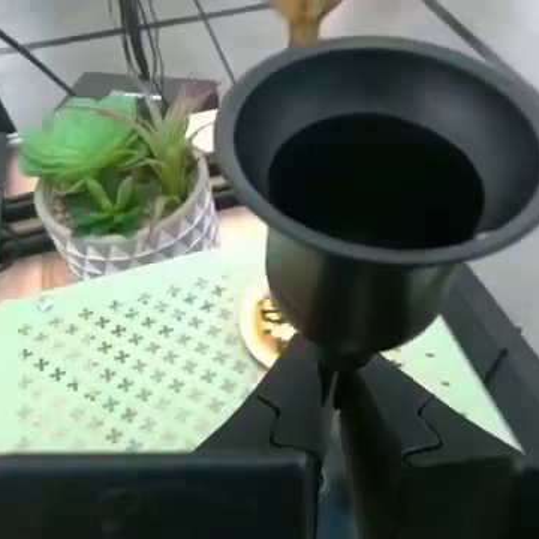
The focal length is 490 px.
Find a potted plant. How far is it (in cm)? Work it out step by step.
Location: (123, 193)
Opposite edges: (35, 196), (206, 165)
Span in pixels = sqrt((206 - 35)**2 + (196 - 165)**2) = 174 px
Actual span ~ 12.5 cm
Distance from the camera = focal length * actual span / span in pixels = 490 * 12.5 / 174 = 35.2 cm
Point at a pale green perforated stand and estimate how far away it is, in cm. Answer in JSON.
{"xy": [123, 367], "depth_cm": 23.9}
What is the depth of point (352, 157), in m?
0.083
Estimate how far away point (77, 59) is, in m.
2.336
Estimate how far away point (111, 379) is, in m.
0.235
